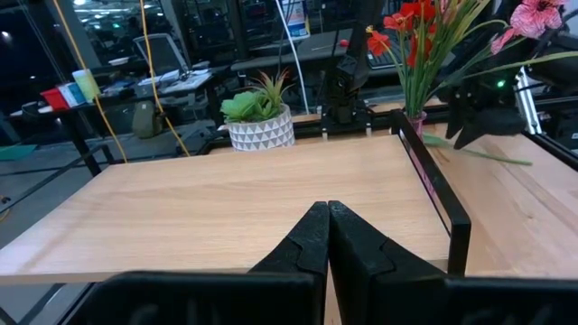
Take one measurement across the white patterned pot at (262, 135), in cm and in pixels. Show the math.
Actual span: about 12.5 cm
Edges: (230, 136), (292, 123)
Span in the image = sqrt((292 - 230)^2 + (136 - 123)^2) = 63 px
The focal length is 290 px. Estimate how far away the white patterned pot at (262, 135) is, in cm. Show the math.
Distance = focal length * actual span / span in the image = 290 * 12.5 / 63 = 57.5 cm
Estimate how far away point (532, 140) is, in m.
0.590
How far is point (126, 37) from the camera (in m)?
3.348
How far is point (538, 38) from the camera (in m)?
0.429
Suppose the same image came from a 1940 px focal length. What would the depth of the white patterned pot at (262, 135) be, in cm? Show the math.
Distance = focal length * actual span / span in the image = 1940 * 12.5 / 63 = 384.9 cm
